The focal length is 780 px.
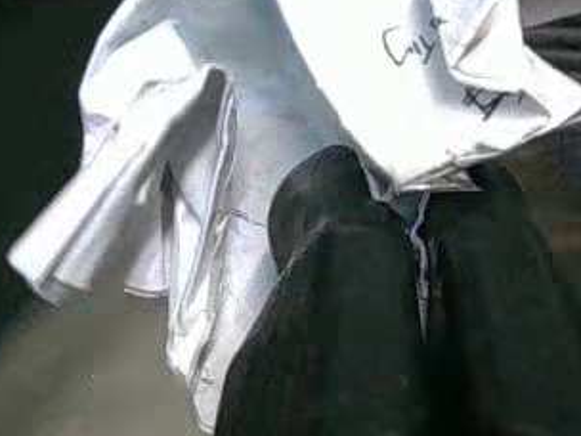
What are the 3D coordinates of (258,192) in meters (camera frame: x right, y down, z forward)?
(-0.005, -0.004, 0.115)

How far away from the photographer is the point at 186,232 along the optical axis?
119 mm

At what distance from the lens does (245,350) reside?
6.9 cm

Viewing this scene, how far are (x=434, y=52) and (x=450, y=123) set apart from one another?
0.010 m

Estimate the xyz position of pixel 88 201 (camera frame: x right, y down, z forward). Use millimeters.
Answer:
(-28, -2, 112)

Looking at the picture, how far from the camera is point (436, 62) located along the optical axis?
0.294 feet

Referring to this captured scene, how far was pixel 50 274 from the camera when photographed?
11.0 centimetres

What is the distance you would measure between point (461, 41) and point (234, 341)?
5.5cm

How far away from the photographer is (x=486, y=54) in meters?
0.086

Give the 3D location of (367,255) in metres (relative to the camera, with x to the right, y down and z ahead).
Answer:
(0.007, 0.003, 0.071)

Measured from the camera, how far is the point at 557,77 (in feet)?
0.281

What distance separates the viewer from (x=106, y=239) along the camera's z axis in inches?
4.46

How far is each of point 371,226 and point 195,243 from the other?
0.158 ft

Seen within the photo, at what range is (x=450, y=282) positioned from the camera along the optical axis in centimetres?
7.3

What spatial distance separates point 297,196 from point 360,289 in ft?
0.085

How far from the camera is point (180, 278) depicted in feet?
0.391

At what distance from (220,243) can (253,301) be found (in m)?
0.010
